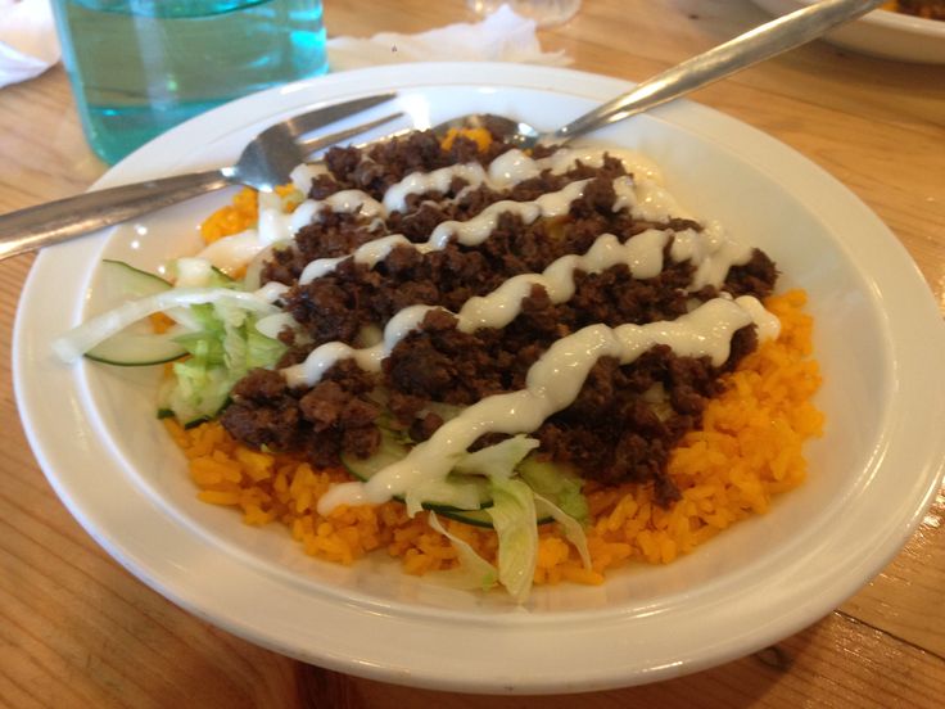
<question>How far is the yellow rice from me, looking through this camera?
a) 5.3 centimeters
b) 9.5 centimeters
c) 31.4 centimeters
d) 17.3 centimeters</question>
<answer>c)</answer>
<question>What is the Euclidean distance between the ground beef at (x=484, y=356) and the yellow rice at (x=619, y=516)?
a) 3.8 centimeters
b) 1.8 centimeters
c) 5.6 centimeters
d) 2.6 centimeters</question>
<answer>c)</answer>
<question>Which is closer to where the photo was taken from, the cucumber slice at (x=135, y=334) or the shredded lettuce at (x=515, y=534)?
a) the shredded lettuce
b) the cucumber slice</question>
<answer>a)</answer>
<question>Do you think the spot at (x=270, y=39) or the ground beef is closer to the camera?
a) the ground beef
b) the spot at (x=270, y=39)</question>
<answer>a)</answer>
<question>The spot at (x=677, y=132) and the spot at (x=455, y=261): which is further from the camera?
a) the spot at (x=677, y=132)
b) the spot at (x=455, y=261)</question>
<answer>a)</answer>
